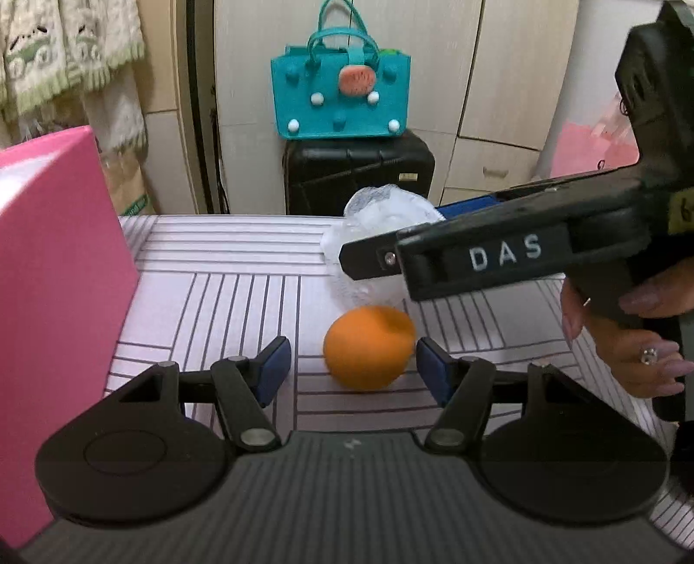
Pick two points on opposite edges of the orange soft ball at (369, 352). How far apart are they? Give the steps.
Physical size ~ 4.0 cm
Edge pixels: (369, 306), (369, 390)
Apparent size = 390 - 306 = 84 px
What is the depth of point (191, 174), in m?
1.010
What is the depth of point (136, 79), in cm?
73.0
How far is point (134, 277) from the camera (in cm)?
18.1
